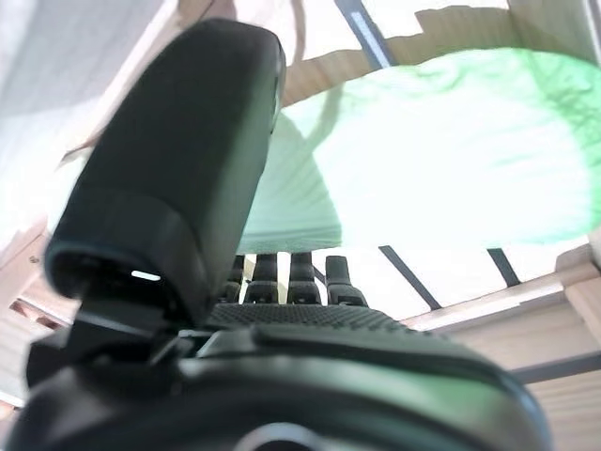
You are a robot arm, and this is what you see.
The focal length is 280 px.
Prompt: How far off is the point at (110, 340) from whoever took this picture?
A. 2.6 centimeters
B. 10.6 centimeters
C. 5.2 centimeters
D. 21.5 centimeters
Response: C

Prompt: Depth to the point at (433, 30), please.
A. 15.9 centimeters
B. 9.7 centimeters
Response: A

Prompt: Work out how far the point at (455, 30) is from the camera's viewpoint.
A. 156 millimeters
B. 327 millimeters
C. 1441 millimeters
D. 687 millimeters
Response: A

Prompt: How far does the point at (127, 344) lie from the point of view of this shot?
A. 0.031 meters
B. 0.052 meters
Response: B

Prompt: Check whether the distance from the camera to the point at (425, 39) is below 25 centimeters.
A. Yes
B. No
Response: A

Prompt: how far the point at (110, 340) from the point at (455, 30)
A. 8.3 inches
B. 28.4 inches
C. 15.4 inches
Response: A

